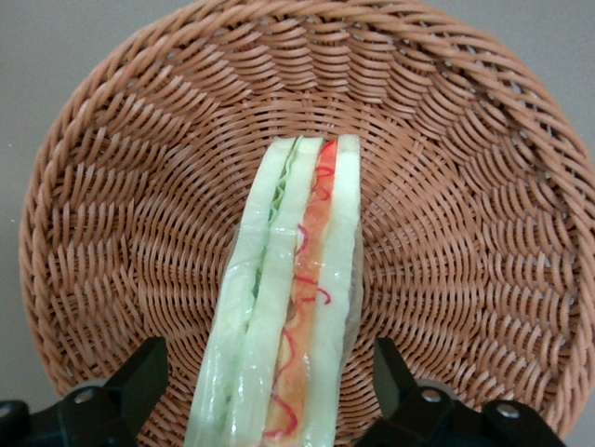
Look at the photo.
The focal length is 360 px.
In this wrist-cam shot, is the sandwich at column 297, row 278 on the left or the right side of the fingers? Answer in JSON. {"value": "right"}
